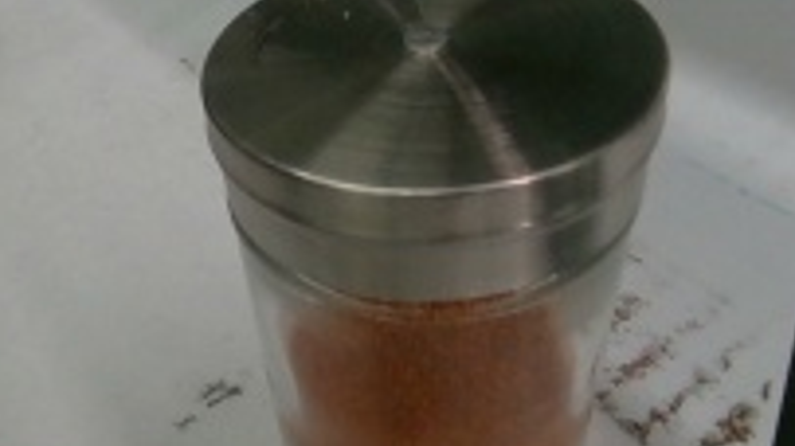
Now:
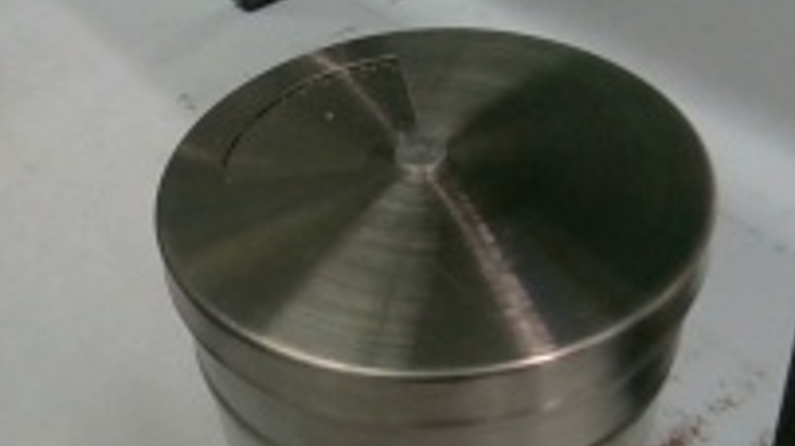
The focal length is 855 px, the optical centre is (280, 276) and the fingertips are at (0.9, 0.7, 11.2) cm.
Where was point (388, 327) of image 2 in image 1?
[399, 159]
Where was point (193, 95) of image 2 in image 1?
[192, 59]
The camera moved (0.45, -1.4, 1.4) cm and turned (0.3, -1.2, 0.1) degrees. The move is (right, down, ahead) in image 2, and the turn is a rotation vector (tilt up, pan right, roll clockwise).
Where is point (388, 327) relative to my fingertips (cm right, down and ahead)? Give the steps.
Same point in image 1: (399, 159)
Lens distortion: small
With the camera's turn undone = (399, 159) rotated by (-0.3, 1.2, -0.1) degrees = (417, 163)
Disparity in y = 163 - 327 = -164 px
Pixels from centre = 163 - 276 = -113 px
Depth = (focal length * move down - pixels from centre * move ahead) / disparity = (855 * (-1.4) - (-113) * 1.4) / (-164) = (-1197 - (-158.2)) / (-164) = -1038.8 / (-164) = 6.3 cm
Right of the camera = (x - centre x) * depth / focal length = (388 - 280) * 6.3 / 855 = 0.8 cm
Down from the camera = (y - centre y) * depth / focal length = (327 - 276) * 6.3 / 855 = 0.4 cm
Offset = (right, down, depth) - fingertips = (0.8, 0.4, 6.3) - (0.9, 0.7, 11.2) = (-0.1, -0.3, -4.9) cm
Between the fingers? maybe
